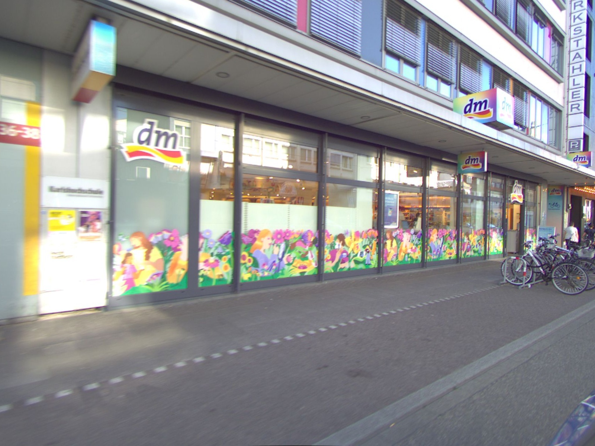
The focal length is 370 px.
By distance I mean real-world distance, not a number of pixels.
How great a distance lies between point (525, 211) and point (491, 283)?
9012 mm

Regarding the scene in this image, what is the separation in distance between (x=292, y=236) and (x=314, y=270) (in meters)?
0.96

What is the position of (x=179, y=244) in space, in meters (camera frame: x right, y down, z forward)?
(-1.93, 0.34, 6.03)

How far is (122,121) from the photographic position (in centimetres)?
543

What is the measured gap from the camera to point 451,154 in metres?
11.2

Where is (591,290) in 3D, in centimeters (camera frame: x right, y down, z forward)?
(661, 146, 833)

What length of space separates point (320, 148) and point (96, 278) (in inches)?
192

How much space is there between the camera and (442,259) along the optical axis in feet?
37.6

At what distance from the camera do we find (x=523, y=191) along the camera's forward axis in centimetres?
1537

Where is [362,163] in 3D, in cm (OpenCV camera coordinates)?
(158, -140, 902)

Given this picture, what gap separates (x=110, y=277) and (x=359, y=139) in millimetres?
6059

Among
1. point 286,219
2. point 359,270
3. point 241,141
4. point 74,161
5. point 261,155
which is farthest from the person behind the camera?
point 261,155

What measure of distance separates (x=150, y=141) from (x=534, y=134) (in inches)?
656

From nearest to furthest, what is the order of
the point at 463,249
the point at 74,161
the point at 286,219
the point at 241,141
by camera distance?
1. the point at 74,161
2. the point at 286,219
3. the point at 241,141
4. the point at 463,249

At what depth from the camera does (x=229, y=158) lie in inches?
415

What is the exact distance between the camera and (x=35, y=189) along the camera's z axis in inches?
186

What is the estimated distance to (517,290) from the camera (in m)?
8.11

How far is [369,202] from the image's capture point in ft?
30.5

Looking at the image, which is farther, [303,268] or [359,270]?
[359,270]

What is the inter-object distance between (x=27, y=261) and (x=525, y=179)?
1717cm

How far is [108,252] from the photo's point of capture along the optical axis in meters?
5.31

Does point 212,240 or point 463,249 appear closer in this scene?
point 212,240
